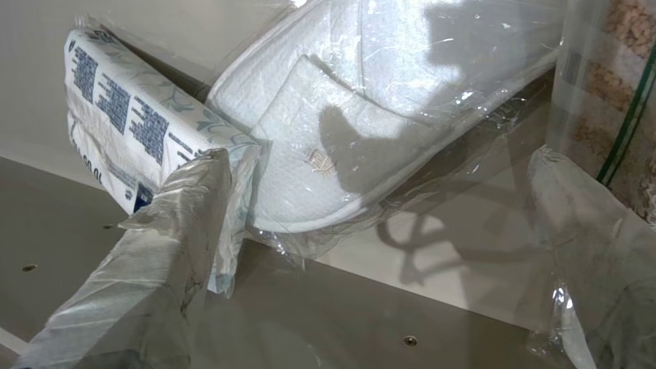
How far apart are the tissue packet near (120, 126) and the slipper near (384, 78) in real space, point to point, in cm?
17.8cm.
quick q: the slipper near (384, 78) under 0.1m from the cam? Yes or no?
No.
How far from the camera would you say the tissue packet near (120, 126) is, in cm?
28.1cm.
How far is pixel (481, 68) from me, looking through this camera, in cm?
18.4cm.
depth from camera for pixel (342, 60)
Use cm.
20.9cm.
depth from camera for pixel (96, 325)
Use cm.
6.8cm.
